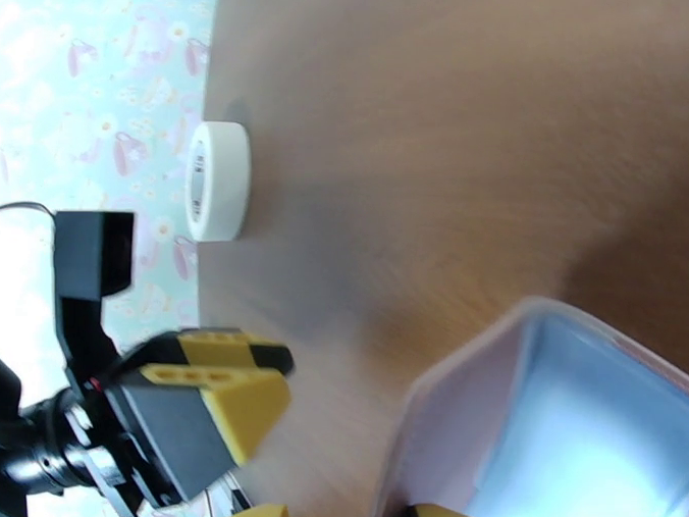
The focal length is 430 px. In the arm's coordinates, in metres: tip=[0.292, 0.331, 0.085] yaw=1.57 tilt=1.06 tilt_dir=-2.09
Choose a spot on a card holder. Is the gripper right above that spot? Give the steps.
Card holder: at (575, 435)
Where the gripper would land: (549, 438)
Error right in the image ≈ 0.010 m
Error up in the image ≈ 0.003 m
Image right, in the arm's axes = (cos(yaw), sin(yaw)) = (cos(1.57), sin(1.57)) = (0.001, 1.000)
Image up, in the arm's axes = (-sin(yaw), cos(yaw)) = (-1.000, 0.001)
Move = error right × image right + error up × image up = 0.010 × (0.001, 1.000) + 0.003 × (-1.000, 0.001) = (-0.003, 0.010) m
New position = tip + move = (0.292, 0.331) + (-0.003, 0.010) = (0.289, 0.341) m
Length of the move = √((-0.003)² + 0.010²) = 0.010 m
Lined up (within 0.02 m)? 0.010 < 0.02, so yes
